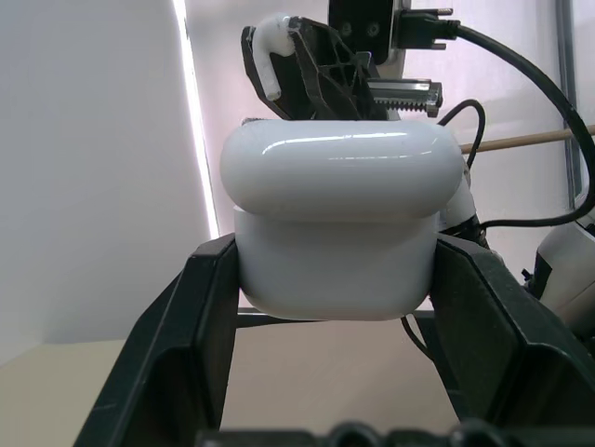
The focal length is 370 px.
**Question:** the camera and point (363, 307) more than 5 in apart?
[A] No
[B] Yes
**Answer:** A

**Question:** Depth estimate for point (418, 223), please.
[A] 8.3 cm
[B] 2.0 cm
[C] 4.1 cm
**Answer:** A

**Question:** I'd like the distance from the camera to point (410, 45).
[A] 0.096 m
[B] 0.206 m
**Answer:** B

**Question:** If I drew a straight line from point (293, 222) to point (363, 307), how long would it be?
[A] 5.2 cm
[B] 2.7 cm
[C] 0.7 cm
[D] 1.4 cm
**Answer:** B

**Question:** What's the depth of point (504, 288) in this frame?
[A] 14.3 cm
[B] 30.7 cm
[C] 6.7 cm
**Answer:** C

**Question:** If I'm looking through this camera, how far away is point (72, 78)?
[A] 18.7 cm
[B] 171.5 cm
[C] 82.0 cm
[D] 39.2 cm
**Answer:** C

